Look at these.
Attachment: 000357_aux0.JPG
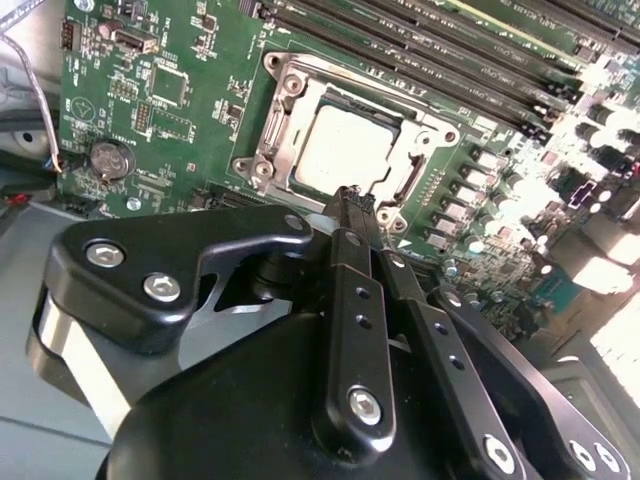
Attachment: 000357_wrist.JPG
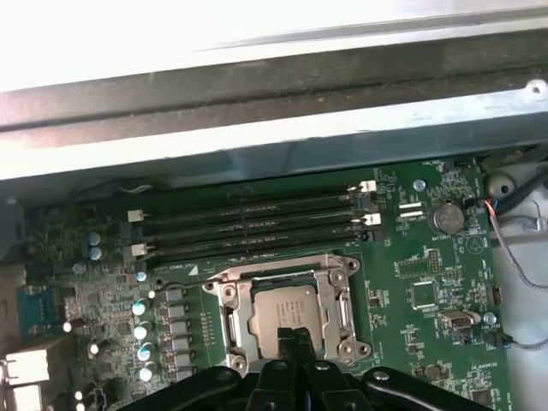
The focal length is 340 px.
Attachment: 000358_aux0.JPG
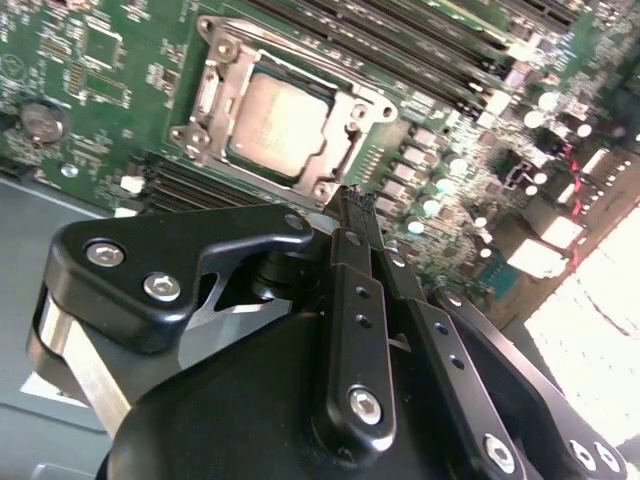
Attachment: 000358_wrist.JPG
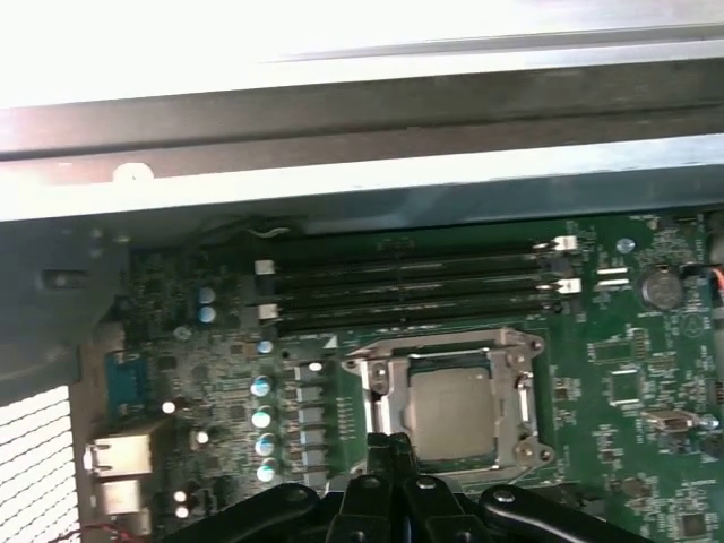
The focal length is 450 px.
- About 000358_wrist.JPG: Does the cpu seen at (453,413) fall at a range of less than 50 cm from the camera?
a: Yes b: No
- a
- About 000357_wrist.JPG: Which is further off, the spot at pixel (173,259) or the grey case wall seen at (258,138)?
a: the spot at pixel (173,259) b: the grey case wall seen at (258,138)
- a
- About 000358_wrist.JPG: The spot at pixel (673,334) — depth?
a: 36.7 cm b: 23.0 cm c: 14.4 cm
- b
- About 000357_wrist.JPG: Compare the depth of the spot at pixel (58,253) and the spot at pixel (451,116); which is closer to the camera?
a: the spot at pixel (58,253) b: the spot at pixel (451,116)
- b
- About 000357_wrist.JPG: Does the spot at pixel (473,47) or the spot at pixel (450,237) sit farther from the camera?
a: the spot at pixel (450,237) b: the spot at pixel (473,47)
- a
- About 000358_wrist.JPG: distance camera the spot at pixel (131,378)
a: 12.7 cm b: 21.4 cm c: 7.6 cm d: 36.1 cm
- b
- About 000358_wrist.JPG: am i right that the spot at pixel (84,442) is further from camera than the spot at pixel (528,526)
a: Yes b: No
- a
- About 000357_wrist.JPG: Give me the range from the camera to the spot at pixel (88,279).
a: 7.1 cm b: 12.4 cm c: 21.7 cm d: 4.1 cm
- c
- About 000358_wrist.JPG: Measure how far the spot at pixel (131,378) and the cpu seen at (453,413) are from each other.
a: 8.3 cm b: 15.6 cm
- b
